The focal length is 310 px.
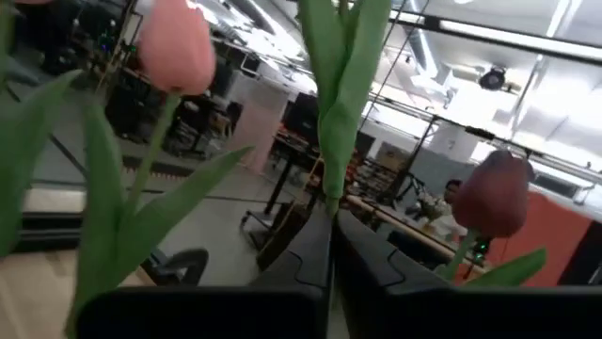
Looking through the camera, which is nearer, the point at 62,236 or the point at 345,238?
the point at 345,238

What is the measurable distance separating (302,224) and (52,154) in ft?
7.30

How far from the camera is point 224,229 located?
2761 millimetres

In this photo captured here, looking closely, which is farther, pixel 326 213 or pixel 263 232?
pixel 263 232

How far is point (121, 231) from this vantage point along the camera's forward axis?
0.12 metres

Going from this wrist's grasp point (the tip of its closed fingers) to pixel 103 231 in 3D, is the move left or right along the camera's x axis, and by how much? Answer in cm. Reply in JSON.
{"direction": "left", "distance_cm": 9.0}

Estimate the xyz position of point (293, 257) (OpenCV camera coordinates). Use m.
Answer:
(-0.002, 0.019, 0.069)

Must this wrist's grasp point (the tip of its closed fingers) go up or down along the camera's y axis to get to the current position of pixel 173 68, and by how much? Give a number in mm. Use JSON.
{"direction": "up", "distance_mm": 65}

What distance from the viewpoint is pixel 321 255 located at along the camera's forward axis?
2.77 inches

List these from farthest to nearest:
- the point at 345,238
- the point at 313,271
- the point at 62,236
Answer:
the point at 62,236 → the point at 345,238 → the point at 313,271

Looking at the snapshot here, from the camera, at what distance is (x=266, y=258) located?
7.722 feet

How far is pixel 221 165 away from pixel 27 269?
38.3 cm

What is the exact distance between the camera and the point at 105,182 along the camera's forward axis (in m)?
0.12

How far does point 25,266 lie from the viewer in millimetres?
369

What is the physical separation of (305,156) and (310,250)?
2835mm

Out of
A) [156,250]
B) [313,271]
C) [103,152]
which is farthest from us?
[156,250]

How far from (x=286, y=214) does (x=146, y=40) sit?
2211 mm

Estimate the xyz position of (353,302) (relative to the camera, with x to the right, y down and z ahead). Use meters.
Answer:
(0.013, 0.034, 0.078)

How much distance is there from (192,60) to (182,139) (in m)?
4.84

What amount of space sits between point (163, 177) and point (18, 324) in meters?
3.22

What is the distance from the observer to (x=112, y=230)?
12.3cm

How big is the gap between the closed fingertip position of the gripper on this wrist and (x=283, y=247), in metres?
2.24

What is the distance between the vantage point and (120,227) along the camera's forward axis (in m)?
0.13

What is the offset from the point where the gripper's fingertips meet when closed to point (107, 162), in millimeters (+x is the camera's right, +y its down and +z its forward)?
(-91, -22, 16)

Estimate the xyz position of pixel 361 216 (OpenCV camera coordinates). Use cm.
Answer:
(48.3, 37.3, 254.9)

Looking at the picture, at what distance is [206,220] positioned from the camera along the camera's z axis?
276.2cm

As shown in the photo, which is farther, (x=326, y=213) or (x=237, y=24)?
(x=237, y=24)
